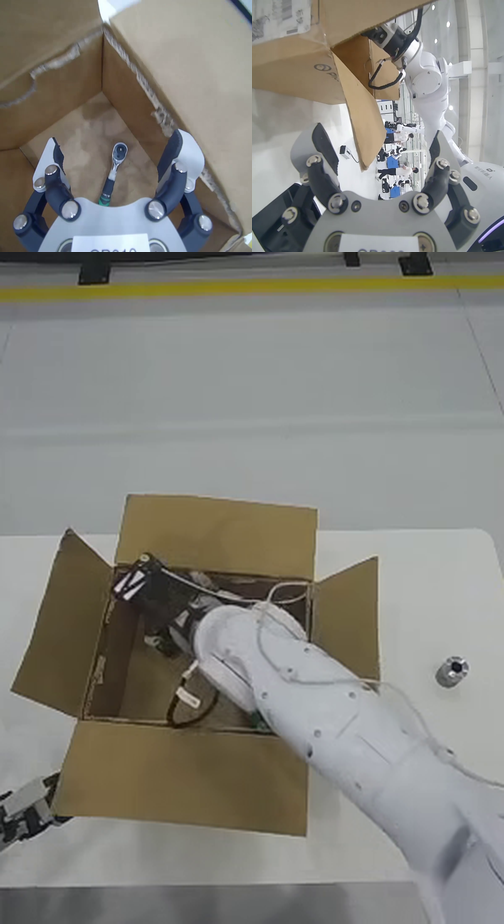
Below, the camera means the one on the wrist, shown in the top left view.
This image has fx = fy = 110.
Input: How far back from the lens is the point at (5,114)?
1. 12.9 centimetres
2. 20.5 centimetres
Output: 1
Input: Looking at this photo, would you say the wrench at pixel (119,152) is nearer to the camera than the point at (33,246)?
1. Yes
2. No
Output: 2
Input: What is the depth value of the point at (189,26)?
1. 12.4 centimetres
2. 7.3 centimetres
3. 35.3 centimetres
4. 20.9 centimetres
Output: 1
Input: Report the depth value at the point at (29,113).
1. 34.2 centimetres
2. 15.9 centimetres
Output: 2
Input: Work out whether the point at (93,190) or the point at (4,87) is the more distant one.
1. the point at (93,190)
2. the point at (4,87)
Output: 1
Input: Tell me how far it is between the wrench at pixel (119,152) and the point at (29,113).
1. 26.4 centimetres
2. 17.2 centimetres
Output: 2
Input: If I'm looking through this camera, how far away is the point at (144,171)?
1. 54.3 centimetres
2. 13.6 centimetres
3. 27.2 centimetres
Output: 3
